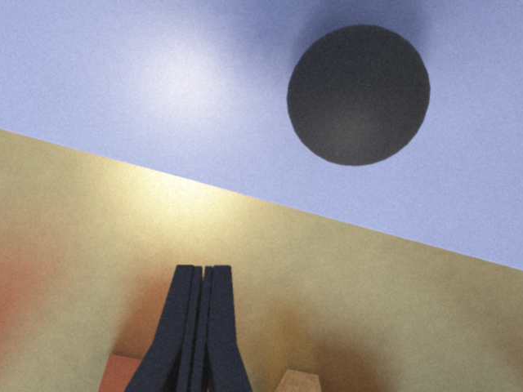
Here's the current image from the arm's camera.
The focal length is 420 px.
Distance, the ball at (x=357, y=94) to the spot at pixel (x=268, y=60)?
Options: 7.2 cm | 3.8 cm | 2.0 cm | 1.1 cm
7.2 cm
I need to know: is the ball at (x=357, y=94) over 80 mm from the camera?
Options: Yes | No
Yes
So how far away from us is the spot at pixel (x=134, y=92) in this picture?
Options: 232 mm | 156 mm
232 mm
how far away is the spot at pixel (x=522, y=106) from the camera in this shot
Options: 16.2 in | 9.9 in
9.9 in
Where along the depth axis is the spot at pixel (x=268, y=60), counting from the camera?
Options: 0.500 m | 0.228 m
0.228 m
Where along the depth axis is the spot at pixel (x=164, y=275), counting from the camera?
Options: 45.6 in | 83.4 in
45.6 in
